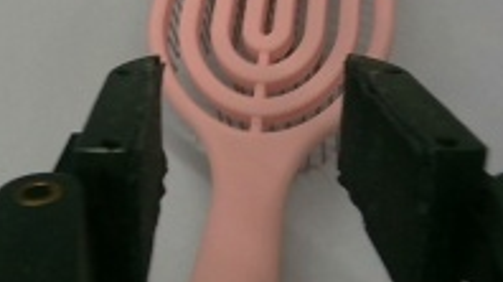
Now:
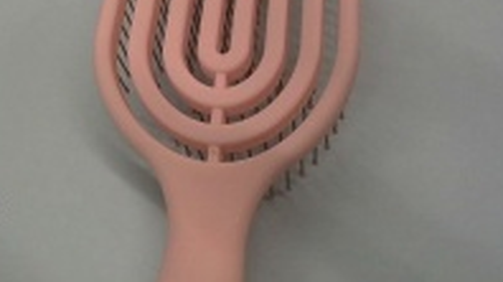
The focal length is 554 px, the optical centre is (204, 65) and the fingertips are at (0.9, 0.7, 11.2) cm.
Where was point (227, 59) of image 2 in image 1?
[269, 40]
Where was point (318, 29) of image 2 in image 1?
[355, 14]
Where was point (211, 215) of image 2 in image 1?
[252, 181]
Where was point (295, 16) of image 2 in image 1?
[334, 2]
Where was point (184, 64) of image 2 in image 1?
[230, 45]
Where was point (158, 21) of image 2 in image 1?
[206, 6]
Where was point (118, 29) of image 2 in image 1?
[169, 12]
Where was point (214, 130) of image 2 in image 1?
[257, 103]
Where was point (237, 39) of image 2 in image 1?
[279, 22]
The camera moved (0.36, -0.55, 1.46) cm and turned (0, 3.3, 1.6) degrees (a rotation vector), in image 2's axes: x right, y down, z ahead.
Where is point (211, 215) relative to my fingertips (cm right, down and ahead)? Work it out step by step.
Same point in image 1: (252, 181)
Lens distortion: small
With the camera's turn undone = (252, 181) rotated by (0, -3.3, -1.6) degrees = (223, 180)
Shift in y = 180 - 215 = -35 px
Pixels from centre = 180 - 65 = 115 px
Depth = (focal length * move down - pixels from centre * move ahead) / shift = (554 * (-0.55) - 115 * 1.46) / (-35) = (-304.7 - 167.9) / (-35) = -472.6 / (-35) = 13.5 cm
Right of the camera = (x - centre x) * depth / focal length = (211 - 204) * 13.5 / 554 = 0.2 cm
Down from the camera = (y - centre y) * depth / focal length = (215 - 65) * 13.5 / 554 = 3.7 cm
From the fingertips = (right, down, depth) - fingertips = (0.2, 3.7, 13.5) - (0.9, 0.7, 11.2) = (-0.7, 3.0, 2.3) cm
Between the fingers? no
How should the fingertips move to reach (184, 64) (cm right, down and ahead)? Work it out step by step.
Same point in image 1: (230, 45)
Lens distortion: small
With the camera's turn undone = (230, 45) rotated by (0, -3.3, -1.6) degrees = (198, 45)
Shift in y = 45 - 64 = -19 px
Pixels from centre = 45 - 65 = -20 px
Depth = (focal length * move down - pixels from centre * move ahead) / shift = (554 * (-0.55) - (-20) * 1.46) / (-19) = (-304.7 - (-29.2)) / (-19) = -275.5 / (-19) = 14.5 cm
Right of the camera = (x - centre x) * depth / focal length = (184 - 204) * 14.5 / 554 = -0.5 cm
Down from the camera = (y - centre y) * depth / focal length = (64 - 65) * 14.5 / 554 = 0.0 cm
From the fingertips = (right, down, depth) - fingertips = (-0.5, 0.0, 14.5) - (0.9, 0.7, 11.2) = (-1.4, -0.7, 3.3) cm
Between the fingers? no
